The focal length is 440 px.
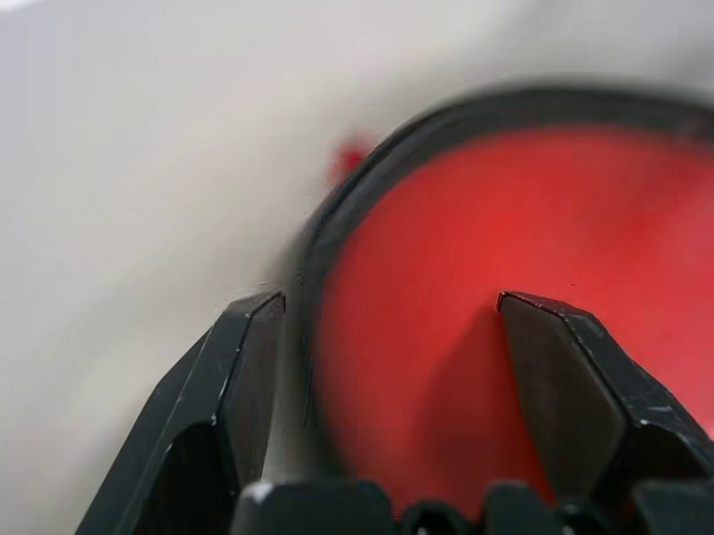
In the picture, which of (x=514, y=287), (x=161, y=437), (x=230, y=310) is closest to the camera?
(x=161, y=437)

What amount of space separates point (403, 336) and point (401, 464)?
0.095ft

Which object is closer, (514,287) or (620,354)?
(620,354)

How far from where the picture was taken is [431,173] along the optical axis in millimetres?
139

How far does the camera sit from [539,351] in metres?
0.084

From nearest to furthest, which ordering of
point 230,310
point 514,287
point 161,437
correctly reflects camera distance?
point 161,437
point 230,310
point 514,287

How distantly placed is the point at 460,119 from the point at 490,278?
66mm

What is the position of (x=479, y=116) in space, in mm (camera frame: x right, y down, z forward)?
(43, -54, 153)

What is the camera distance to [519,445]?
90mm

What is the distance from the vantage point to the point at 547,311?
8.2cm

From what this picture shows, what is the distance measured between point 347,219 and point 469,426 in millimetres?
67

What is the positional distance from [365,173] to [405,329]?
59mm

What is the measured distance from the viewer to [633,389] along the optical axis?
6.3 centimetres

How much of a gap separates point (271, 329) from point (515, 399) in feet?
0.180

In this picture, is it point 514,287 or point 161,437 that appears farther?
point 514,287

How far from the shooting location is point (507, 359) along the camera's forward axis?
3.99 inches

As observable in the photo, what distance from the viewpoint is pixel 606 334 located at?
0.239 feet

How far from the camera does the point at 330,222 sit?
0.130m

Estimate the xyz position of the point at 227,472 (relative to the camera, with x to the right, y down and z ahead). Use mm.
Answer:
(-19, 29, 64)

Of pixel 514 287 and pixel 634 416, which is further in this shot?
pixel 514 287

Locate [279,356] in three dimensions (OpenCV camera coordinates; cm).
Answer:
(-1.7, 1.9, 9.8)

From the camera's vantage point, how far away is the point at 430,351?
4.01 inches
